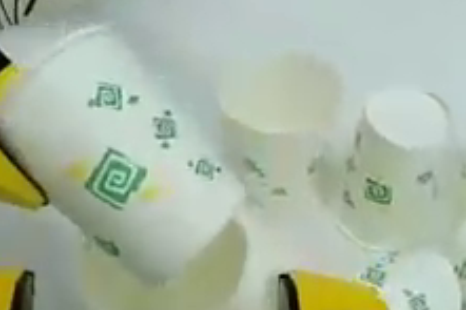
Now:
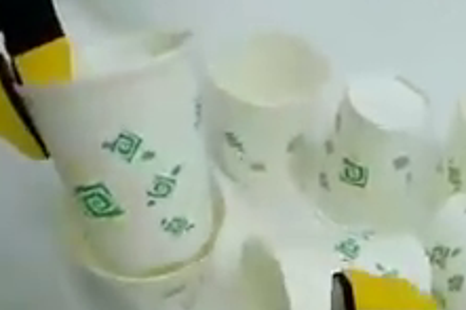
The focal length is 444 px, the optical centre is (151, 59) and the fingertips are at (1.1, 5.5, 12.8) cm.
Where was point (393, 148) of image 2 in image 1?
[415, 165]
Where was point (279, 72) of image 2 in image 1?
[291, 96]
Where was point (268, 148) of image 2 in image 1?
[288, 172]
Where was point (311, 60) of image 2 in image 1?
[324, 80]
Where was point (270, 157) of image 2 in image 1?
[291, 180]
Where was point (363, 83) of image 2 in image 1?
[381, 98]
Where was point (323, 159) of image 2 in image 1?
[346, 177]
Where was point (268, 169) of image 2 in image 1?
[290, 193]
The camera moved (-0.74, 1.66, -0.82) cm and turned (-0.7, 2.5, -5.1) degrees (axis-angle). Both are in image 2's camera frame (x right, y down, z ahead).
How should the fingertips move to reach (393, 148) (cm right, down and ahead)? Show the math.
Match in image 1: (415, 165)
Lens distortion: too large to triangulate
Estimated depth ≈ 20.8 cm
Right of the camera ≈ 12.9 cm
Down from the camera ≈ 4.8 cm
Offset = (right, down, depth) - fingertips = (12.9, 4.8, 20.8) - (1.1, 5.5, 12.8) = (11.8, -0.7, 8.0) cm
Would the fingertips close on that exact spot? no
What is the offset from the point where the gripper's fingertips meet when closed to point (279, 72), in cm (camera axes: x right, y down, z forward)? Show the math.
Match in image 1: (291, 96)
Lens distortion: small
Corrected for the turn = (291, 96) rotated by (0.7, -2.5, 5.1) degrees = (266, 101)
Disparity in y = 101 - 72 = 29 px
Pixels from centre = 101 - 59 = 42 px
Depth = (focal length × move down - pixels from centre × move ahead) / disparity = (444 × 1.66 - 42 × (-0.82)) / 29 = (737.04 - (-34.44)) / 29 = 771.48 / 29 = 26.6 cm
Right of the camera ≈ 7.9 cm
Down from the camera ≈ 0.8 cm
Offset = (right, down, depth) - fingertips = (7.9, 0.8, 26.6) - (1.1, 5.5, 12.8) = (6.8, -4.7, 13.8) cm
Would the fingertips close on that exact spot? no
